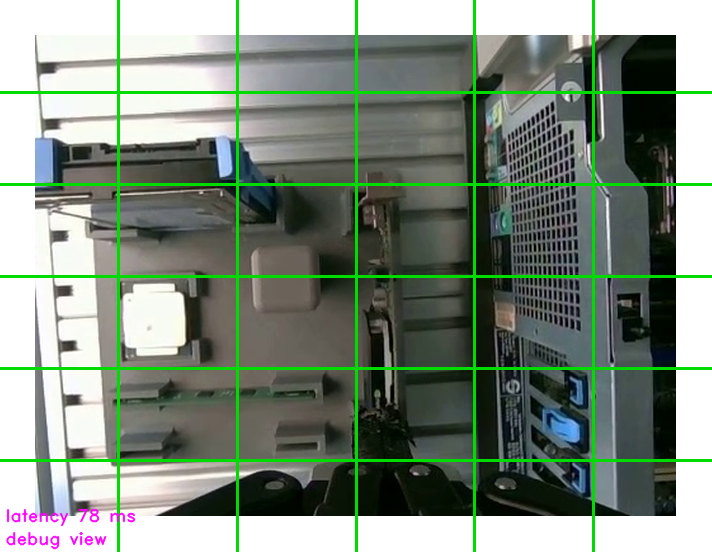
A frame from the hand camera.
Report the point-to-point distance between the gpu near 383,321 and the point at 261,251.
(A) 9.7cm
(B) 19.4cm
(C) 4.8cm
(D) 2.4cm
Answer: (A)
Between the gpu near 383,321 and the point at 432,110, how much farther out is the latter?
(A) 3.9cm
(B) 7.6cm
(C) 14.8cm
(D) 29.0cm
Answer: (B)
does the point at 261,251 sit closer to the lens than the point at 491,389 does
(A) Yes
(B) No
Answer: (A)
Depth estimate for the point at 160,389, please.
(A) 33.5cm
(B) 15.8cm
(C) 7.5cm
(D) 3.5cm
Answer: (A)
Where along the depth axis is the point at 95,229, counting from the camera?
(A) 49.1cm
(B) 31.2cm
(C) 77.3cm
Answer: (B)
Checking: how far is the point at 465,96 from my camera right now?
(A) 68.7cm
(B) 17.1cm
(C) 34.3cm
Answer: (C)
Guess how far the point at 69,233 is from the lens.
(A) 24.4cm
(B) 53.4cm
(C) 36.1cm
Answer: (C)
